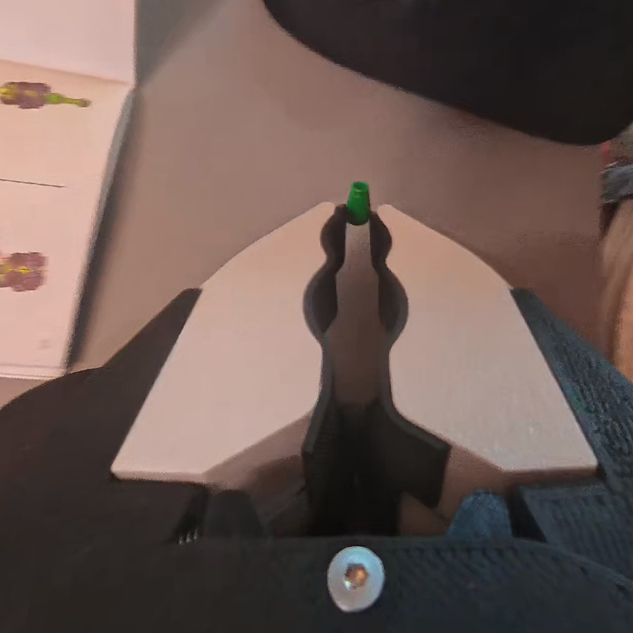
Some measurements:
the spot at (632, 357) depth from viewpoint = 8 in
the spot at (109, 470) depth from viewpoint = 3 in
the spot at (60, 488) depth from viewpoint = 3 in
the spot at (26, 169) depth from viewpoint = 6 in
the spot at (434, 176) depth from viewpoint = 7 in
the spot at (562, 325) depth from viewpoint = 3 in
